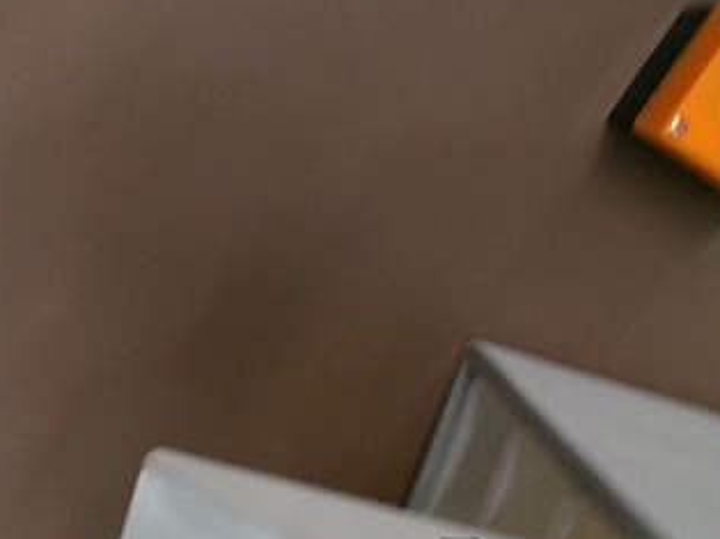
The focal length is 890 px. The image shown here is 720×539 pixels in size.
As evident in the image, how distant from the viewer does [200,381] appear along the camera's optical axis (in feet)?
1.631

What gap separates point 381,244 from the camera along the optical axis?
0.492 m

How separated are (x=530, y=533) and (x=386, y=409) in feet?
0.463

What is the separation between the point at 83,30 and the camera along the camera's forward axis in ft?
1.444

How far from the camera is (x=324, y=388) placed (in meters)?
0.509

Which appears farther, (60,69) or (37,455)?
(37,455)

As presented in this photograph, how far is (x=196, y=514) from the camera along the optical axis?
0.262m

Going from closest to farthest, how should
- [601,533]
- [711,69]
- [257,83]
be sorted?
1. [601,533]
2. [711,69]
3. [257,83]

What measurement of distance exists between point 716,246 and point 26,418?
398 mm

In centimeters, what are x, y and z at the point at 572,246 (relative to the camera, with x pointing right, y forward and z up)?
(11.4, 50.7, 1.3)

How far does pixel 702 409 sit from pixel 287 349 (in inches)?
9.58

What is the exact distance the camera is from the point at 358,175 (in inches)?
18.91

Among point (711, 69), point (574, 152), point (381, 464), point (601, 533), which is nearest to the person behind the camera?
point (601, 533)

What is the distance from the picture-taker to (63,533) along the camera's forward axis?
1.674ft

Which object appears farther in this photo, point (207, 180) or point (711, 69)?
point (207, 180)

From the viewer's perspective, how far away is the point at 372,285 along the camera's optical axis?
19.58 inches

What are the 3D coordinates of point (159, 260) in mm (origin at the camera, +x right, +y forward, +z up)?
(-110, 477, 5)

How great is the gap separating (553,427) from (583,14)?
0.720 ft

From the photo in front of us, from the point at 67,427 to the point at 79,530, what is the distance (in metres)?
0.066

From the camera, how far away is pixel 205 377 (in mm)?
497

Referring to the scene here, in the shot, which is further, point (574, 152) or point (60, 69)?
point (574, 152)

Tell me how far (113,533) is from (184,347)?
0.408 ft

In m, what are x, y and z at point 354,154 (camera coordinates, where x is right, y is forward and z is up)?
(-0.004, 0.477, 0.061)
